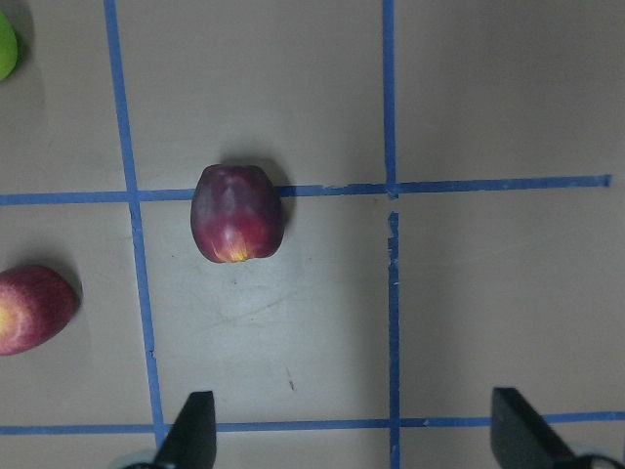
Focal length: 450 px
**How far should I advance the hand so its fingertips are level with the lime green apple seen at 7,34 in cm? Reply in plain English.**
Estimated 23.2 cm.

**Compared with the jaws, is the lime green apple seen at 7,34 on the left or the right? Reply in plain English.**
Left, judging by the image.

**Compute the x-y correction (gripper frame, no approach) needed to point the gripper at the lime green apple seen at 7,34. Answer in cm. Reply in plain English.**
Go 26.8 cm to the left and 19.9 cm up.

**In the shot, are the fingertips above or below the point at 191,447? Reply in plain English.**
The fingertips appear above the point at 191,447 in the shot.

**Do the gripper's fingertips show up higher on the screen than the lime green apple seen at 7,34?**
No.

